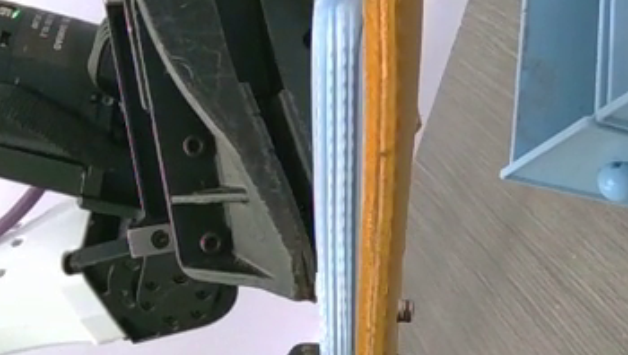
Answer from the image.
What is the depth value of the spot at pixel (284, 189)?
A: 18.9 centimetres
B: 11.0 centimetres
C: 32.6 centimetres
A
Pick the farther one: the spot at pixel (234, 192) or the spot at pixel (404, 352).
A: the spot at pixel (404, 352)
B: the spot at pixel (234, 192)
A
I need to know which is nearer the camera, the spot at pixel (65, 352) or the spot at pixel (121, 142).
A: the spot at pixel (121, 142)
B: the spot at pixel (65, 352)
A
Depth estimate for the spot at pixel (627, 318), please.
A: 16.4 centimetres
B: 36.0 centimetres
B
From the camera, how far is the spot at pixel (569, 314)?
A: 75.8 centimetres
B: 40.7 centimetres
B
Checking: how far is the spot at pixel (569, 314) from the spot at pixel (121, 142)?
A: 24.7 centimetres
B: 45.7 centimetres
A
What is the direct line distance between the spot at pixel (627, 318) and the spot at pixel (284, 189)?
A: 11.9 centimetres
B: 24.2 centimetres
B
